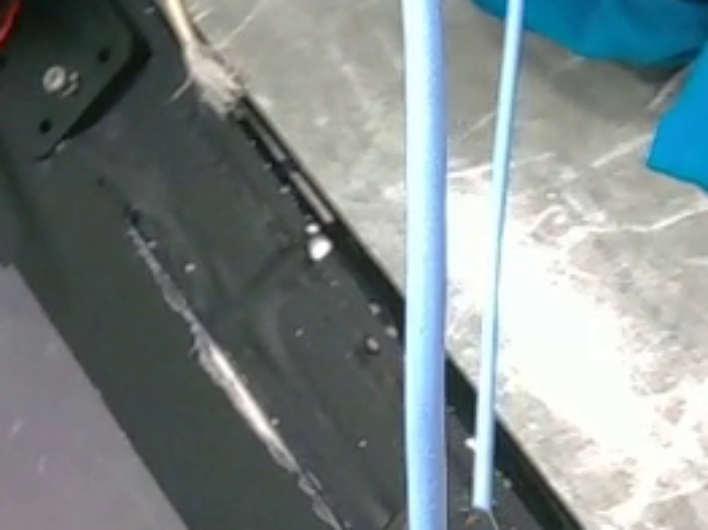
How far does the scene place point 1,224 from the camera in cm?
48.5

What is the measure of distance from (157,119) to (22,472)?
0.526 ft

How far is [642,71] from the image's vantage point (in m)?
0.354

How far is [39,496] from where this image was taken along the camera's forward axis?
45.8 cm

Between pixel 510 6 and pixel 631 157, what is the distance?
63 millimetres

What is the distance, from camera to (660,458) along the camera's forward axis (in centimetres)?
33.3

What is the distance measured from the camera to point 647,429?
1.105 ft

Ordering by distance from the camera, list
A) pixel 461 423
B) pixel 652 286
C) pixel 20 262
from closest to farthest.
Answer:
pixel 652 286
pixel 461 423
pixel 20 262

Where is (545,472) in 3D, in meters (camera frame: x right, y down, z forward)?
(0.065, 0.071, 0.352)

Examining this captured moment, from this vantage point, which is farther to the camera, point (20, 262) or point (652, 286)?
point (20, 262)

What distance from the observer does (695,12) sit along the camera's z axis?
289mm

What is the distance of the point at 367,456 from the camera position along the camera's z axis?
385 mm

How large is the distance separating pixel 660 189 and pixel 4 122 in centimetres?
29.1

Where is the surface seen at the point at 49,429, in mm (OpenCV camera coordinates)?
(-128, 70, 459)

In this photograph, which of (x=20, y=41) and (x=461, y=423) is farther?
(x=20, y=41)

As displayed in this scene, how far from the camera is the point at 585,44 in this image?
1.065ft

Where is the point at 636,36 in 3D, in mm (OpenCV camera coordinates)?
(82, -66, 309)

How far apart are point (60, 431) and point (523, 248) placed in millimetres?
216

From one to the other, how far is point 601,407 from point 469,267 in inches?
2.72

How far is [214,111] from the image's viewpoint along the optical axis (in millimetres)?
435

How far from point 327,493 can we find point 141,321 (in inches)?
4.33

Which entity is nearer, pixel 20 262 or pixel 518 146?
pixel 518 146

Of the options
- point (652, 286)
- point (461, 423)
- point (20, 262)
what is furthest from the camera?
point (20, 262)
